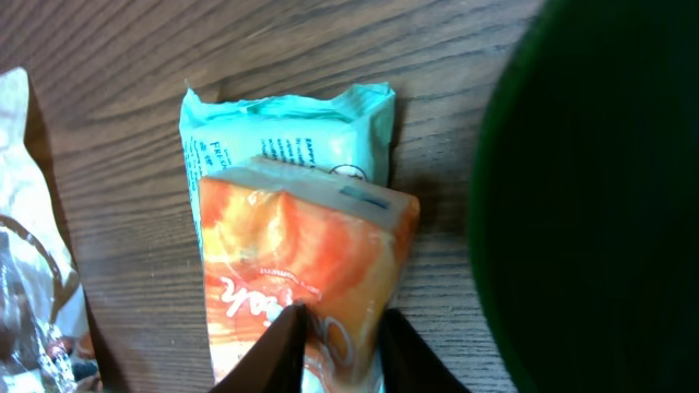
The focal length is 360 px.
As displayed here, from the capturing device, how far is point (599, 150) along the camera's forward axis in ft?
0.333

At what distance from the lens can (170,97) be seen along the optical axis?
154mm

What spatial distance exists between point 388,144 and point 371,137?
0.022 metres

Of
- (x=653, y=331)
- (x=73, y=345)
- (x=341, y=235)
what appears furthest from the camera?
(x=73, y=345)

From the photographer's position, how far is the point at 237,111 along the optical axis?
0.114m

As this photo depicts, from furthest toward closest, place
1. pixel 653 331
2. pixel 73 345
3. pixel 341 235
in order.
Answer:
pixel 73 345 → pixel 653 331 → pixel 341 235

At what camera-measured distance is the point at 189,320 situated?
0.177 metres

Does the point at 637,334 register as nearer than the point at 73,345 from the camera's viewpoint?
Yes

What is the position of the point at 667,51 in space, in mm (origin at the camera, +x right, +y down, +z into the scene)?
(84, -37, 91)

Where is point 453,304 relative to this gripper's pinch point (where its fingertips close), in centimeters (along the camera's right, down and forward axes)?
(3.8, 0.3, 2.9)

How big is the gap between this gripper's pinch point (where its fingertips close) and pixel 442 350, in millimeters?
54

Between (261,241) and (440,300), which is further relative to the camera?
(440,300)

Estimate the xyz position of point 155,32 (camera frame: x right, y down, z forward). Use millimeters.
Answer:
(-82, -70, 151)

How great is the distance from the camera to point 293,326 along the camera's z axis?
79 mm

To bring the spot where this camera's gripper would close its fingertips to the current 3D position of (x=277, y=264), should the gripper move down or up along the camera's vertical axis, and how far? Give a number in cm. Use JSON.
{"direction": "up", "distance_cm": 1.7}

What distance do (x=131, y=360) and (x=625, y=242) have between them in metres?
0.244

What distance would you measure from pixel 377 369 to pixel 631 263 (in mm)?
83

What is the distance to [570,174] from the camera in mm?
105

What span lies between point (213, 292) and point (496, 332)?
0.094m

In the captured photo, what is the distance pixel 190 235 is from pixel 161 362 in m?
0.083

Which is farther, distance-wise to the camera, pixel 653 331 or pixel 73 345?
pixel 73 345

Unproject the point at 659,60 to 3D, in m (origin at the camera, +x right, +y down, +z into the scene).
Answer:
(0.082, -0.035, 0.092)

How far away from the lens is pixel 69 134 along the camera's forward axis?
185 millimetres

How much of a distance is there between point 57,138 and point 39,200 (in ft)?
0.120

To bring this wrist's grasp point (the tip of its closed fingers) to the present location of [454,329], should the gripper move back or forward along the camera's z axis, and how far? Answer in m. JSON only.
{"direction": "forward", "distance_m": 0.031}

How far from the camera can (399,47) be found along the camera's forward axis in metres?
0.115

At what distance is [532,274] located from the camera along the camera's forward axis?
11.4cm
